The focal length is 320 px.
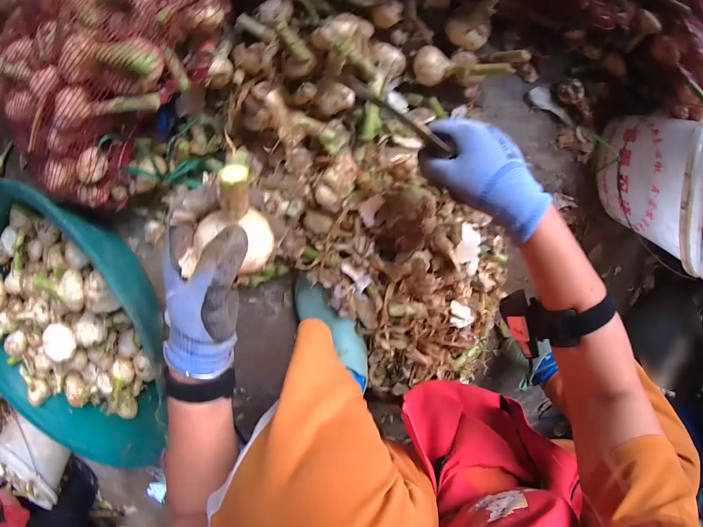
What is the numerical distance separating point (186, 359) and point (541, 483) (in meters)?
0.41

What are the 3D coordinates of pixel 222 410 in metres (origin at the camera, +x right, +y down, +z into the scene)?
(-0.121, 0.136, 0.262)

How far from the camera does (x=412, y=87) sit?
0.39 m

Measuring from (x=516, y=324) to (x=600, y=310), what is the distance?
0.09 meters

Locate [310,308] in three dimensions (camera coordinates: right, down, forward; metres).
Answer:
(-0.060, 0.066, 0.465)

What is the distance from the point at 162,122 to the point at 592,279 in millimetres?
472

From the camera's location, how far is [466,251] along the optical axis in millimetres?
415

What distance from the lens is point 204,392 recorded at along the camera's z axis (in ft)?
0.81

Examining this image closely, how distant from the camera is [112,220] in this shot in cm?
41.8

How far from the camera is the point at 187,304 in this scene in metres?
0.21

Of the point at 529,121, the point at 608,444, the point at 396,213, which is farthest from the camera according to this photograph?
the point at 529,121

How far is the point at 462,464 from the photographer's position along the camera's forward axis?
29.2 cm

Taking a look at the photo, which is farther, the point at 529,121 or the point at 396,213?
the point at 529,121

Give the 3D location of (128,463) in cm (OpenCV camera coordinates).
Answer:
(-42.2, 36.8, 41.0)

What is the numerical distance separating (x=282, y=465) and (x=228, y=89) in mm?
419

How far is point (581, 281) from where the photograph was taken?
8.99 inches

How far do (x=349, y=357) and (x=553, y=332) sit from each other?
27.4 centimetres

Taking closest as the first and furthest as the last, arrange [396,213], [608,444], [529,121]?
[608,444] < [396,213] < [529,121]

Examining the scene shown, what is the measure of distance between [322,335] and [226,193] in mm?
205

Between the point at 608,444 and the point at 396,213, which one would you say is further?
the point at 396,213

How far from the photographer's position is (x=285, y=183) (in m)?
0.40

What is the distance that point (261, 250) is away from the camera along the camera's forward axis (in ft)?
0.77
